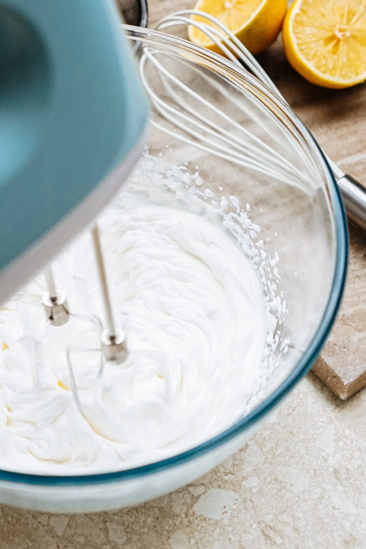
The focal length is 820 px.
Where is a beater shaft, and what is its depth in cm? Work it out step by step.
Location: (110, 332)
Edges: (95, 226), (118, 363)
Size in pixels = √((118 - 95)² + (363 - 226)²) = 139 px
True size ≈ 8.5 cm
Depth = focal length × true size / size in pixels = 820 × 8.5 / 139 = 50.1 cm
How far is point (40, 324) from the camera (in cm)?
53.7
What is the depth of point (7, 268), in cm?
32.8
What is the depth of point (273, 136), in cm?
53.7
